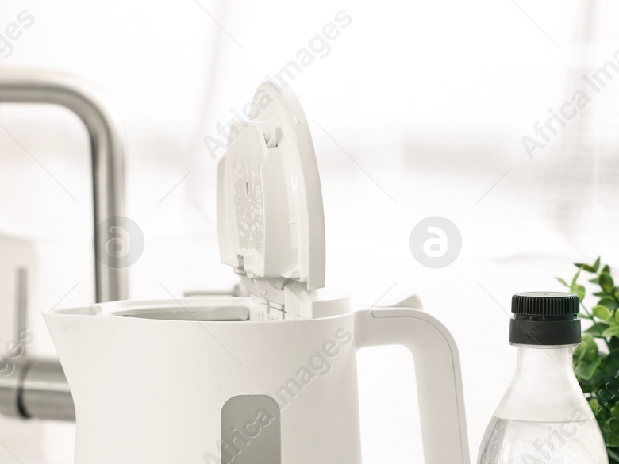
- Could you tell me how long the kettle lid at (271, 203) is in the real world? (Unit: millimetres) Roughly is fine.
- around 118 mm
